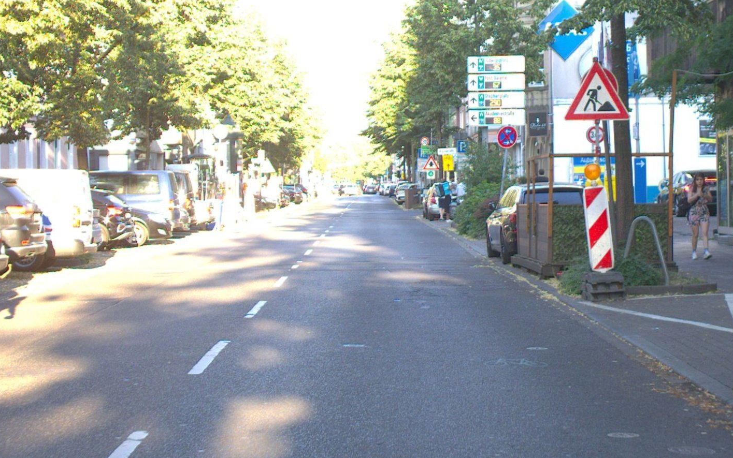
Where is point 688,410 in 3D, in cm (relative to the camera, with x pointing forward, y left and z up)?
(1195, -217, -121)

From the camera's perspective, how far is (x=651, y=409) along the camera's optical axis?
11986mm

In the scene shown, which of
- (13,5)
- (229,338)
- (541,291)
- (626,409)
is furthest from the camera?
(13,5)

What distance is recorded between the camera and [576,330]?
717 inches

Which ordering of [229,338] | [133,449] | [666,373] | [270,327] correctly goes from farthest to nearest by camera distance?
[270,327] → [229,338] → [666,373] → [133,449]

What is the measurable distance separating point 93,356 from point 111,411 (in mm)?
4136

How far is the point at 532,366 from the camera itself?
14.6 m

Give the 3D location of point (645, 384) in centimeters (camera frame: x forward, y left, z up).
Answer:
(1344, -211, -118)

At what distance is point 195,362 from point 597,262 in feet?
33.8

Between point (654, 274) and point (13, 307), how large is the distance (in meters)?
8.23

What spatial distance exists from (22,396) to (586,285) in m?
12.1

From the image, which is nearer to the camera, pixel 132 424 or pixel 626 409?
pixel 132 424

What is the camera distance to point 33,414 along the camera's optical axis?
461 inches

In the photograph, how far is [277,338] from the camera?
17.1 m

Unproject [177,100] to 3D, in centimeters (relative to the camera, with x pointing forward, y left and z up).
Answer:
(6070, 647, 436)

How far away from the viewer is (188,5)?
1716 inches

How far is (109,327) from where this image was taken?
18838 millimetres

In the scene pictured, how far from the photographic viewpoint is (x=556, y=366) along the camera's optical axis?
1463cm

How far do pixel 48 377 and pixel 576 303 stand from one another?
977cm

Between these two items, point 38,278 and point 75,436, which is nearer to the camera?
point 75,436

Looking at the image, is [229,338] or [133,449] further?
[229,338]

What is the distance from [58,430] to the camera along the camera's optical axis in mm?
11137

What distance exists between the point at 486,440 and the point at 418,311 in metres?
10.5
